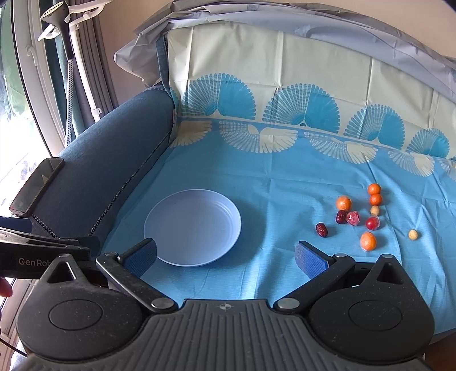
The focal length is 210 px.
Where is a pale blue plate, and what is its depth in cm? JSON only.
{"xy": [193, 227], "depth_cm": 42.9}
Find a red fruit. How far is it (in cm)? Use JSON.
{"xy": [320, 228], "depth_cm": 39.5}
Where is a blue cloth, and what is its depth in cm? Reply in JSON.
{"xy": [287, 191], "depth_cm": 50.1}
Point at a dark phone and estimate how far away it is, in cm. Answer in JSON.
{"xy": [50, 168], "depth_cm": 33.6}
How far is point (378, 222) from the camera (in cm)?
37.9
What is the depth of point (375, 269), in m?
0.068
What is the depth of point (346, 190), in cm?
48.6
